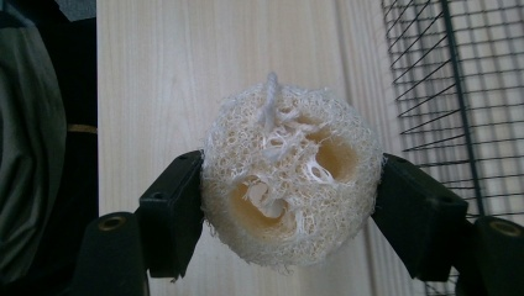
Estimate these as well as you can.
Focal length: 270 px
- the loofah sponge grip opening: 57 millimetres
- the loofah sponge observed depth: 81 millimetres
